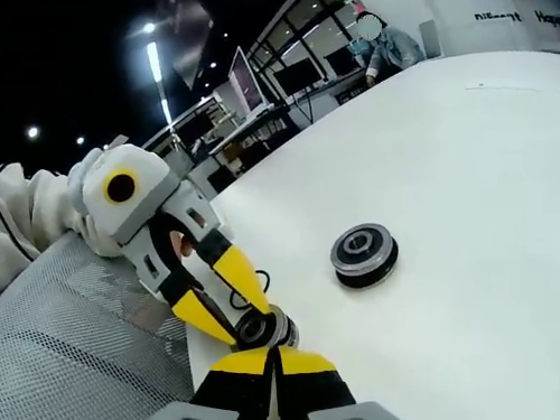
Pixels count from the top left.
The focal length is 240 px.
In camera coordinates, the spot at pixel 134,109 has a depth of 139 in.
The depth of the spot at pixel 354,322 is 5 in.
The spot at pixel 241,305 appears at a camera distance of 7 in.
